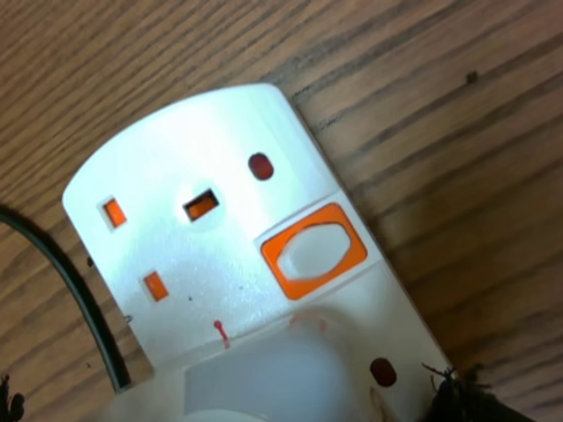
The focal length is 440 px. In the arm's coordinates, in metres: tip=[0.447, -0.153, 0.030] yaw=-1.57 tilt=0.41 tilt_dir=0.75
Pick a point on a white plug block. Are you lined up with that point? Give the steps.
White plug block: pixel (252, 418)
Going straight down, the gripper lands at: (220, 401)
Error right in the picture ≈ 0.011 m
Error up in the picture ≈ 0.008 m, after correcting for the viewing angle (in raw pixels, the point is below the landing spot)
Picture right, in the arm's axes = (cos(yaw), sin(yaw)) = (cos(-1.57), sin(-1.57)) = (0.001, -1.000)
Picture up, in the arm's axes = (-sin(yaw), cos(yaw)) = (1.000, 0.001)
Move = error right × picture right + error up × picture up = 0.011 × (0.001, -1.000) + 0.008 × (1.000, 0.001) = (0.008, -0.011) m
Goal = tip + move = (0.447, -0.153) + (0.008, -0.011) = (0.455, -0.164) m
Length of the move = √(0.008² + (-0.011)²) = 0.014 m
Lined up (within 0.02 m)? 0.014 < 0.02, so yes
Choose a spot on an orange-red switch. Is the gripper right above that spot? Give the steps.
Orange-red switch: pixel (313, 256)
Going straight down, the gripper lands at: (220, 401)
Error right in the picture ≈ 0.017 m
Error up in the picture ≈ 0.030 m
Picture right, in the arm's axes = (cos(yaw), sin(yaw)) = (cos(-1.57), sin(-1.57)) = (0.001, -1.000)
Picture up, in the arm's axes = (-sin(yaw), cos(yaw)) = (1.000, 0.001)
Move = error right × picture right + error up × picture up = 0.017 × (0.001, -1.000) + 0.030 × (1.000, 0.001) = (0.030, -0.017) m
Goal = tip + move = (0.447, -0.153) + (0.030, -0.017) = (0.477, -0.170) m
Length of the move = √(0.030² + (-0.017)²) = 0.034 m
Lined up (within 0.02 m)? 0.034 ≥ 0.02, so no
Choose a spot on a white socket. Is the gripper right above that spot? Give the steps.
White socket: pixel (213, 202)
Going straight down, the gripper lands at: (220, 401)
Error right in the picture ≈ -0.007 m
Error up in the picture ≈ 0.042 m
Picture right, in the arm's axes = (cos(yaw), sin(yaw)) = (cos(-1.57), sin(-1.57)) = (0.001, -1.000)
Picture up, in the arm's axes = (-sin(yaw), cos(yaw)) = (1.000, 0.001)
Move = error right × picture right + error up × picture up = -0.007 × (0.001, -1.000) + 0.042 × (1.000, 0.001) = (0.042, 0.007) m
Goal = tip + move = (0.447, -0.153) + (0.042, 0.007) = (0.489, -0.146) m
Length of the move = √(0.042² + 0.007²) = 0.043 m
Lined up (within 0.02 m)? 0.043 ≥ 0.02, so no
